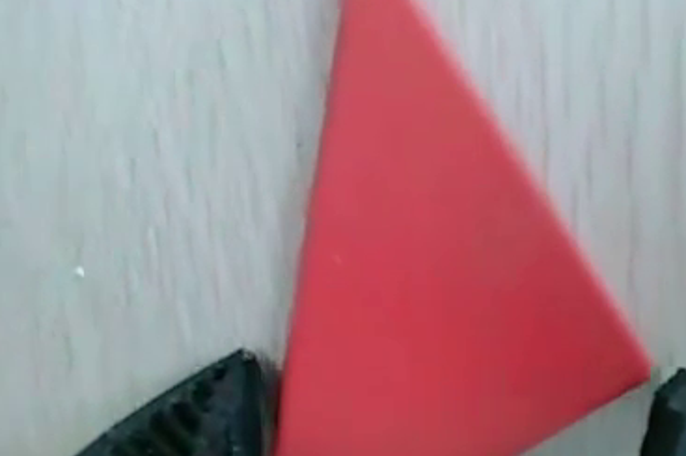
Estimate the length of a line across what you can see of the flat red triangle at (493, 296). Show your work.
True span ≈ 4.6 cm
Opposite edges: (300, 265), (622, 317)
Span in the image = √((622 − 300)² + (317 − 265)²) = 326 px
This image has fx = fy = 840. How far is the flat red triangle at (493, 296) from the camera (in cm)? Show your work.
Depth = focal length × true span / span in the image = 840 × 4.6 / 326 = 11.9 cm
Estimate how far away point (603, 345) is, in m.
0.118
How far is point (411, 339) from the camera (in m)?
0.116
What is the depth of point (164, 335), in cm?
11.9
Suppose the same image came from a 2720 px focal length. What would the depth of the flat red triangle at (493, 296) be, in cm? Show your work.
Depth = focal length × true span / span in the image = 2720 × 4.6 / 326 = 38.4 cm
